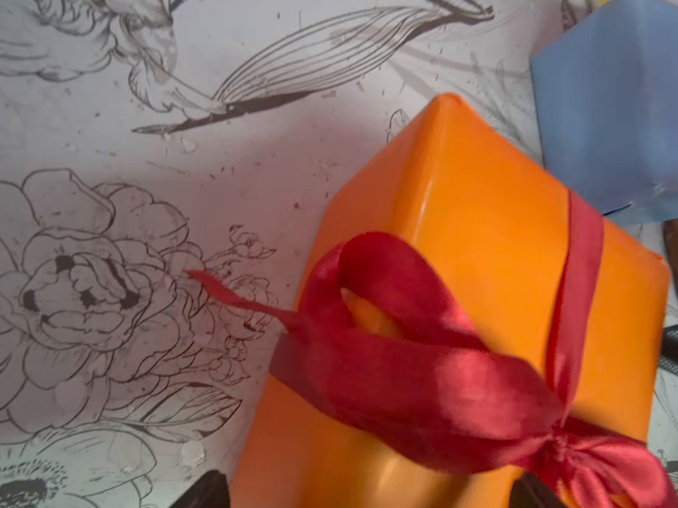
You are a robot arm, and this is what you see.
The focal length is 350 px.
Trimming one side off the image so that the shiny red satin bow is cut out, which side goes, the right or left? Right.
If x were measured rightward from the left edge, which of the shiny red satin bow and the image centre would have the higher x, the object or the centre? The object.
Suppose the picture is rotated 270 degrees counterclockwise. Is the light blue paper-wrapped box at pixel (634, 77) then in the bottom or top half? Bottom.
